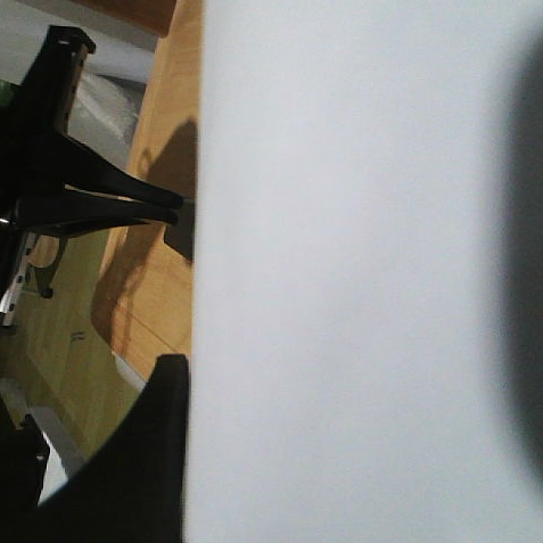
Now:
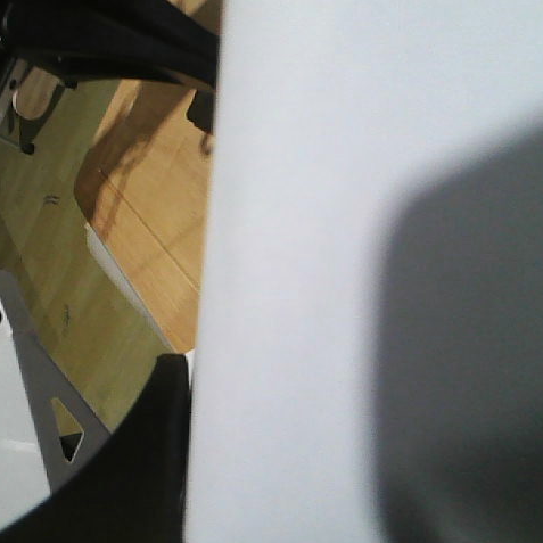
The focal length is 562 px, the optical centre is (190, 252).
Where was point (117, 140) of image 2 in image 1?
[119, 270]
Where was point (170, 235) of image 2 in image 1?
[176, 338]
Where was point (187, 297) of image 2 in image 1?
hidden
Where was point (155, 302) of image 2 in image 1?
hidden
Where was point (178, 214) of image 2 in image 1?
[178, 319]
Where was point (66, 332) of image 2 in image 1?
hidden
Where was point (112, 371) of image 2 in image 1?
hidden
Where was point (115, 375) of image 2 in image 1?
hidden
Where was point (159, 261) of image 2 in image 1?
hidden
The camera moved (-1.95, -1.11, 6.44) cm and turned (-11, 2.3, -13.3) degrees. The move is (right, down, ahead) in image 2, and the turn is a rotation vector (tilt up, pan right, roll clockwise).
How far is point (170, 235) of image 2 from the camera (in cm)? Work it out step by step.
Same point in image 1: (176, 338)
Lens distortion: small
Corrected for the turn = (176, 338) rotated by (11, -2.3, 13.3) degrees = (147, 222)
Disparity in x = 147 - 170 = -23 px
Pixels from centre = 147 - 190 = -43 px
Depth = (focal length × move right - pixels from centre × move ahead) / disparity = (562 × (-1.95) - (-43) × 6.44) / (-23) = (-1095.9 - (-276.92)) / (-23) = -818.98 / (-23) = 35.6 cm
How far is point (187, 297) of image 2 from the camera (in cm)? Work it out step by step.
Same point in image 1: hidden, so can't triangulate
Depth by eye ≈ 33.5 cm
